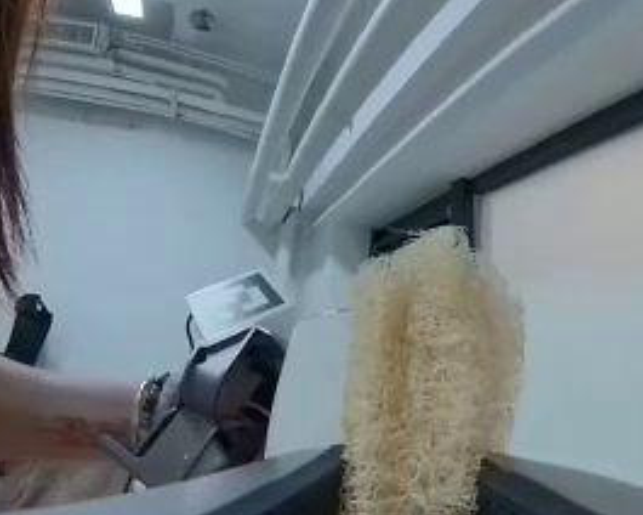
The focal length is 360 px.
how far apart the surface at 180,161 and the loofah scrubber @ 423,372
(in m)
2.99m
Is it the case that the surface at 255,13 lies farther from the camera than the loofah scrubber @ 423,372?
yes
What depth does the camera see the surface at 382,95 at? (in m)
1.30m
